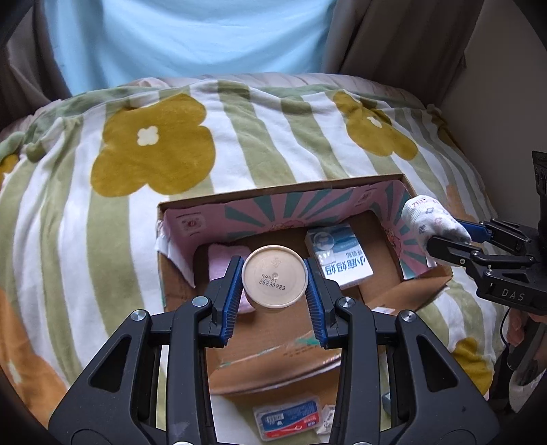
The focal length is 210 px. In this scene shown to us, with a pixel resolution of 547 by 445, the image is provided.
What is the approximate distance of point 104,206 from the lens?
242 millimetres

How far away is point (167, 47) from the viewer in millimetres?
515

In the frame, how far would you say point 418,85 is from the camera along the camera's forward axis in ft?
2.555

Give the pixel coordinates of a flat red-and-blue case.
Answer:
(289,419)

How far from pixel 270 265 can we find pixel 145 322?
0.067 meters

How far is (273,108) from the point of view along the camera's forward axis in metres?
0.464

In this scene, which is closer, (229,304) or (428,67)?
(229,304)

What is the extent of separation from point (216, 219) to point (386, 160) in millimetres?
410

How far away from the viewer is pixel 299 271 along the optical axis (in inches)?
4.16

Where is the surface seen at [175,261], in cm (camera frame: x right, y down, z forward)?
(-9.2, 4.9, 18.0)

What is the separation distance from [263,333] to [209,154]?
288mm

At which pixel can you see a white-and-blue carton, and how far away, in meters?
(338, 255), 0.257 meters

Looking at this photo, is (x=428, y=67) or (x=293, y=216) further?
(x=428, y=67)

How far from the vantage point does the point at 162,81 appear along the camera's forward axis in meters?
0.471

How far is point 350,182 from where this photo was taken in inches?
9.40

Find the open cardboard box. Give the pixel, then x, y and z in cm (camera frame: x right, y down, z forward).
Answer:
[280, 192], at (0.7, -1.8, 21.7)

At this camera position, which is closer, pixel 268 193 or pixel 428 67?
pixel 268 193

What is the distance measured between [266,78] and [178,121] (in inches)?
14.41

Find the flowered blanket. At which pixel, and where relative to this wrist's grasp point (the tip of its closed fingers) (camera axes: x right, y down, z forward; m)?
[154, 151], offset (-0.211, -0.138, 0.191)

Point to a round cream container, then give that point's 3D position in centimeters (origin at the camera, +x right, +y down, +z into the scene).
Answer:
(274, 281), at (0.0, 3.6, 10.1)

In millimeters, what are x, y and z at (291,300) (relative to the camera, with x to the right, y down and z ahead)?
(9, 44, 97)

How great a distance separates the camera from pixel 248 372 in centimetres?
14.6
